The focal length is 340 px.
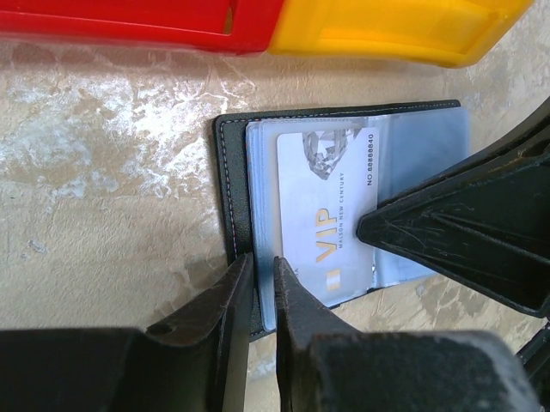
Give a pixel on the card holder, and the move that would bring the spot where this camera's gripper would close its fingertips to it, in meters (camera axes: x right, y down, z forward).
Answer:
[230,172], offset (-0.012, -0.040, -0.009)

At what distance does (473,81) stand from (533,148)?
11.7cm

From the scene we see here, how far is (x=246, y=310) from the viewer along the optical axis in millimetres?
124

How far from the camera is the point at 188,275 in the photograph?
0.142 metres

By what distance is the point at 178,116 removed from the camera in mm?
132

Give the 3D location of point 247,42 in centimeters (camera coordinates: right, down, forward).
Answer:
(-1.1, -5.4, 10.7)

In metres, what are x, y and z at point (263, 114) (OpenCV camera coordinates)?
(-0.008, -0.041, 0.147)

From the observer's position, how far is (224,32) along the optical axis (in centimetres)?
10.2

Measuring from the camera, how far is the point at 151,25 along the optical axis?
9.3 centimetres

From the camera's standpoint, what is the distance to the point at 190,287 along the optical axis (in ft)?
0.469

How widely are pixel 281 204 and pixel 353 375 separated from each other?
0.120m

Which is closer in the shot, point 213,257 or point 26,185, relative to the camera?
point 26,185

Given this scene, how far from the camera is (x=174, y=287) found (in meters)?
0.140

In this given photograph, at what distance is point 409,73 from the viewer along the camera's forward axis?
0.190 meters

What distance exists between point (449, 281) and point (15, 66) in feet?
0.846

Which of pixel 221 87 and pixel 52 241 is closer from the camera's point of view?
pixel 52 241

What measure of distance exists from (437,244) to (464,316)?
0.135 m

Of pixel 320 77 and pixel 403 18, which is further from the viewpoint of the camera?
pixel 320 77

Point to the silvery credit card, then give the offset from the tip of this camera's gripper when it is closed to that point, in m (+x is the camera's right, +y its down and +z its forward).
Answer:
[322,215], offset (0.028, -0.021, 0.012)
